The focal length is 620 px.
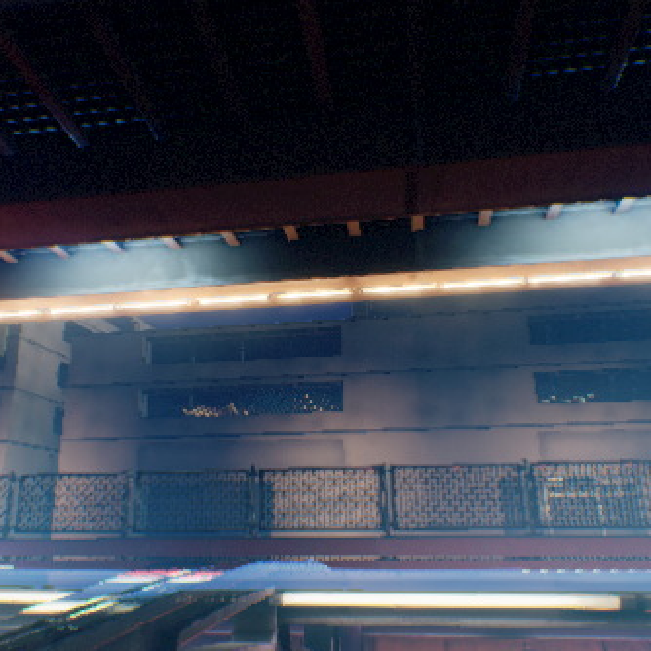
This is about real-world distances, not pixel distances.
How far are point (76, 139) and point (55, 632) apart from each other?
12993mm

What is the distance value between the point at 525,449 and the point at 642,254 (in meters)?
16.4

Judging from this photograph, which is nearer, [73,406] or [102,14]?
[102,14]

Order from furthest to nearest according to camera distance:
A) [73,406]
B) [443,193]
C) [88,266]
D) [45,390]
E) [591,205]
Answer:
[45,390]
[73,406]
[88,266]
[591,205]
[443,193]

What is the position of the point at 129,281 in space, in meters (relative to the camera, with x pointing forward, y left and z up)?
(18.30, 5.80, 1.30)

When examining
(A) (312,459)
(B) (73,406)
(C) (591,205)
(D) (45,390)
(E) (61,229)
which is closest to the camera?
(E) (61,229)

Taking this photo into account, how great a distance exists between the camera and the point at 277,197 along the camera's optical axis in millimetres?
13035

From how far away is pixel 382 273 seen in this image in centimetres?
1726

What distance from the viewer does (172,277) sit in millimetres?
18138

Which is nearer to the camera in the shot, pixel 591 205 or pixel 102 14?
pixel 102 14

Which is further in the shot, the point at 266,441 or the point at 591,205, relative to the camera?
the point at 266,441

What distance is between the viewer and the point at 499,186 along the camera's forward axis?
1277cm

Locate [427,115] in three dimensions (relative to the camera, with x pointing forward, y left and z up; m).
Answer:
(12.29, -2.00, 4.11)

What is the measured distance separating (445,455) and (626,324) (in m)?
11.6

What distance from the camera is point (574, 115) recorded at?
11842mm

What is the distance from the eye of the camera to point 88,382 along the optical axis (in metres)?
34.9

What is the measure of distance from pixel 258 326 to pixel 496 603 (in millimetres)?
31016

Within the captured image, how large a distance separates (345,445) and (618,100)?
23055 millimetres

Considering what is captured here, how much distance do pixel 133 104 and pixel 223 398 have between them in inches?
939

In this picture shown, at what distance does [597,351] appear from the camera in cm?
3155

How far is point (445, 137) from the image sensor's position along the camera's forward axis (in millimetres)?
12102

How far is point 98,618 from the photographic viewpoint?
1976mm

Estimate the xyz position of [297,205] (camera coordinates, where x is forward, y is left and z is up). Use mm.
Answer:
(13380, 615, 2574)
